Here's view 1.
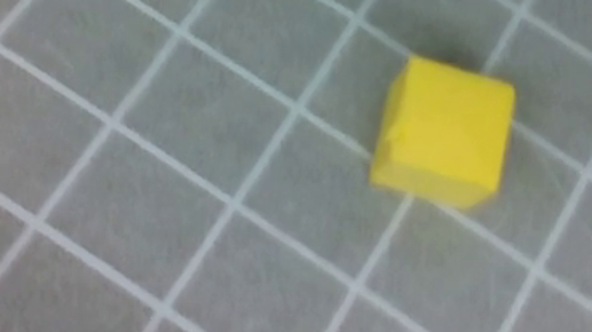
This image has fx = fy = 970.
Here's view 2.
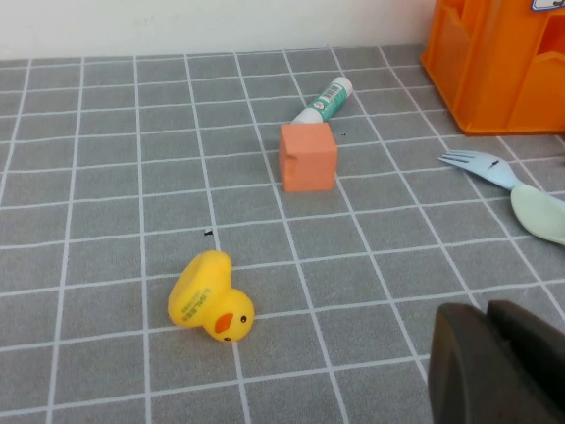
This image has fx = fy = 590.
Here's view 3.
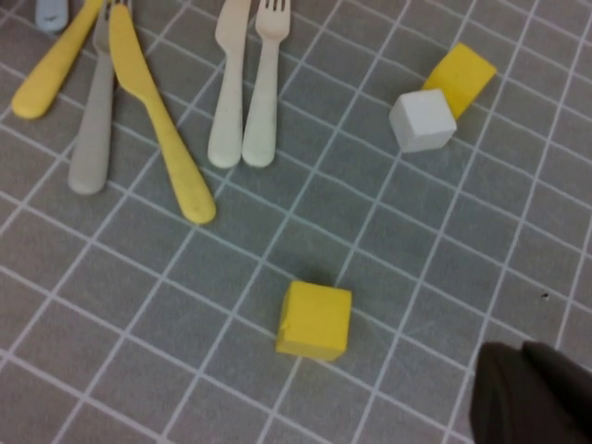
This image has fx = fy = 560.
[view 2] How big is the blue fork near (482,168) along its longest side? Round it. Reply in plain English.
In real life, the blue fork near (482,168) is about 6 cm long.

